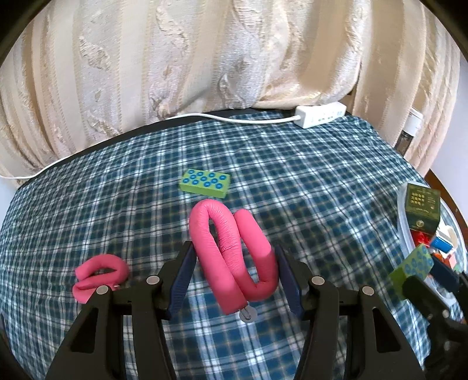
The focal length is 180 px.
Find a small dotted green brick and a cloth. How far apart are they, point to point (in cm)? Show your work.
Small dotted green brick: at (210, 184), depth ≈ 22.0 cm
Cloth: at (319, 189), depth ≈ 23.0 cm
Gap across the image ≈ 14.7 cm
Depth gap = 23.0 − 22.0 = 1.0 cm
Total distance = √(gap across the image² + depth gap²) = √(14.7² + 1.0²) = 14.7 cm
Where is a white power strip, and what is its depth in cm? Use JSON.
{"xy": [312, 115], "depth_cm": 33.0}
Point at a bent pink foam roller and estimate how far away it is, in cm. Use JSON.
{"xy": [233, 286], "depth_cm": 9.3}
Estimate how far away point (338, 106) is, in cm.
35.8
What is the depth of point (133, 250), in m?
0.17
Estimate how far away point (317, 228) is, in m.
0.19
